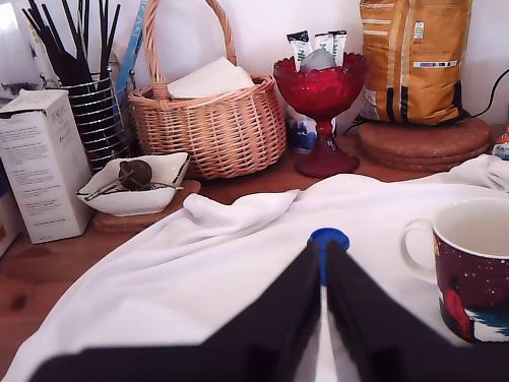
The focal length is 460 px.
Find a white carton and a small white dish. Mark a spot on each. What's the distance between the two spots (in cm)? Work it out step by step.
White carton: pixel (37, 166), depth ≈ 50.6 cm
Small white dish: pixel (136, 183), depth ≈ 55.4 cm
Gap across the image ≈ 9.4 cm
Depth gap = 55.4 − 50.6 = 4.8 cm
Straight-line distance = √(gap across the image² + depth gap²) = √(9.4² + 4.8²) = 10.6 cm
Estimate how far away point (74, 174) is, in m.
0.551
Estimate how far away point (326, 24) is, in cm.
73.5
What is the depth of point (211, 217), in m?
0.506
